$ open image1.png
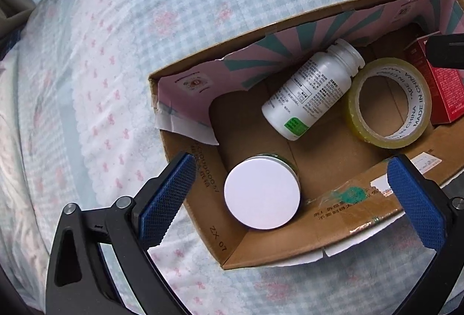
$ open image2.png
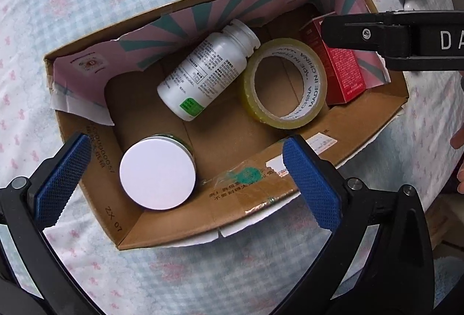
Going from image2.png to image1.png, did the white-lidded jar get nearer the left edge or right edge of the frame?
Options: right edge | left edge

right edge

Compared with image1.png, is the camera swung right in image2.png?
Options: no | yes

yes

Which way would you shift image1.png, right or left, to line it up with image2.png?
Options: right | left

left

